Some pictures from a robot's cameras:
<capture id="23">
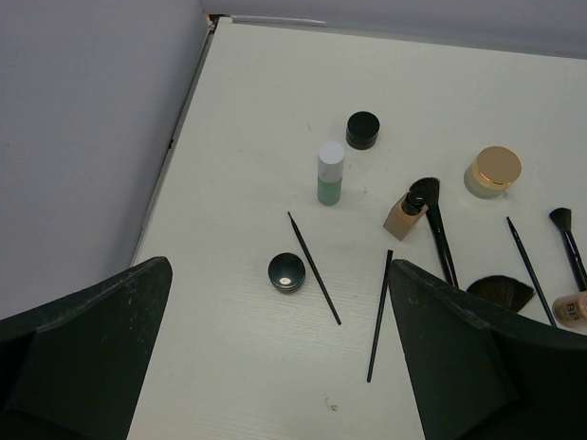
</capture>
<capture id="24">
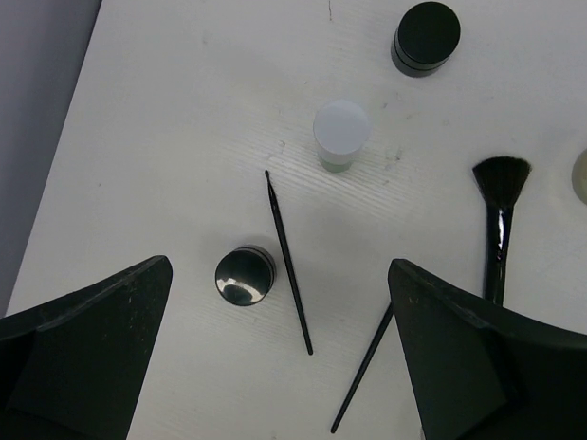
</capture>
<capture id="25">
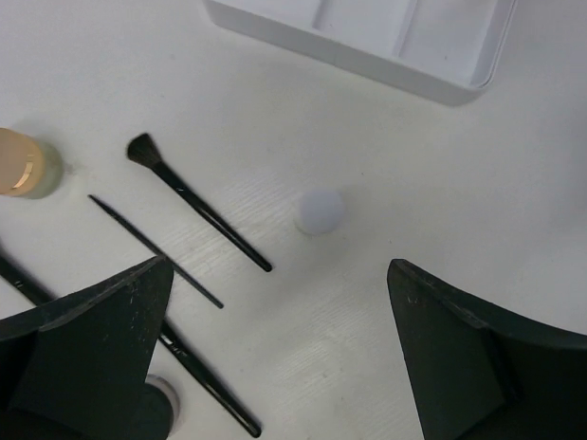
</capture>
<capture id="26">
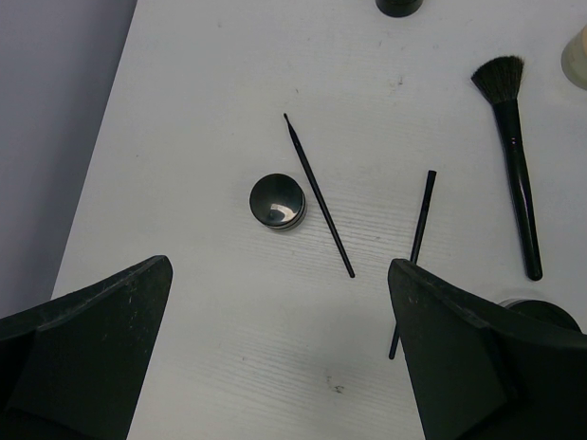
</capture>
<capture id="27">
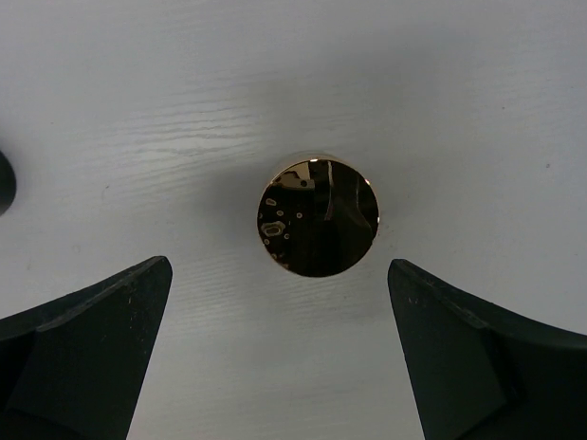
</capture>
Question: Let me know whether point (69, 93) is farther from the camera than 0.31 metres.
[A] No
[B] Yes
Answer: A

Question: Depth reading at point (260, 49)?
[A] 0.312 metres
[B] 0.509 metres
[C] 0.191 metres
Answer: C

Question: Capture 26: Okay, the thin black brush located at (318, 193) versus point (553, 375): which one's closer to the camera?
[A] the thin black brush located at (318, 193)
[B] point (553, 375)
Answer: B

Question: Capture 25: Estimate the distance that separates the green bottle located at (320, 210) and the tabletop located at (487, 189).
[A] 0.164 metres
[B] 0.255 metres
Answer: A

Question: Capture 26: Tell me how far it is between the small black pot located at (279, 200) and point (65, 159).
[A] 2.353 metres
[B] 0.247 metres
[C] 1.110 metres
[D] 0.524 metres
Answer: B

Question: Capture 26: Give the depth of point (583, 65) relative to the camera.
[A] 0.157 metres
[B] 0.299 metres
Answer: B

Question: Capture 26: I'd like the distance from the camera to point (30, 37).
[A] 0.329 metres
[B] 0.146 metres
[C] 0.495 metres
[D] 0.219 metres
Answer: A

